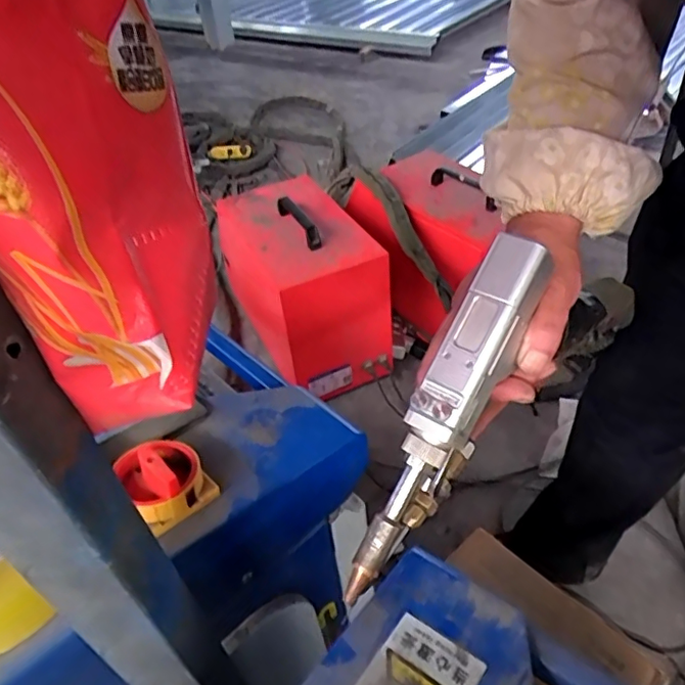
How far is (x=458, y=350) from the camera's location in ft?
1.149

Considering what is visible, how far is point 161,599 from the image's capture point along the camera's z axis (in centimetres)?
30.1

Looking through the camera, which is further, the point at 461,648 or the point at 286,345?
the point at 286,345

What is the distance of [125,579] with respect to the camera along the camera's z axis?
266 mm

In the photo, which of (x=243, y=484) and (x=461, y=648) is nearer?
(x=461, y=648)

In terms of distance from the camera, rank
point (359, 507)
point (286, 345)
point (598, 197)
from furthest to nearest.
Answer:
point (286, 345) > point (359, 507) > point (598, 197)

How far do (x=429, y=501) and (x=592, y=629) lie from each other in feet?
1.544

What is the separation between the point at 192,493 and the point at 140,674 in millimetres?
117

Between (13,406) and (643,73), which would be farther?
(643,73)

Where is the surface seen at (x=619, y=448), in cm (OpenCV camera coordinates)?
(38.3, 14.7, 80.0)

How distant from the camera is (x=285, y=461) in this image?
46.0 cm

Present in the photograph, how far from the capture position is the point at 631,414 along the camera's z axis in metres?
0.715

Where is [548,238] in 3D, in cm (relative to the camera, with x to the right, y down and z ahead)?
(14.5, -7.3, 40.5)

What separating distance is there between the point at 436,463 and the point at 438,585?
0.303ft

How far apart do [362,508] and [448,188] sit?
1011 mm

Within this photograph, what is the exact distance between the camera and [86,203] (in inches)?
7.26

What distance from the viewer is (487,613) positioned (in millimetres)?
362

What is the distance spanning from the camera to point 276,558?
0.485 metres

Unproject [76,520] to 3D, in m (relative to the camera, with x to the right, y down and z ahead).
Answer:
(-0.106, 0.071, 0.230)

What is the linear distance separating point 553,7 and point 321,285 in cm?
84.5

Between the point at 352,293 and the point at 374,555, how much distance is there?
3.119 feet

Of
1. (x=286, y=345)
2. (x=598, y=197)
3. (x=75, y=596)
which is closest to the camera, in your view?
(x=75, y=596)

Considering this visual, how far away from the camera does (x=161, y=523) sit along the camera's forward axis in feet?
1.316
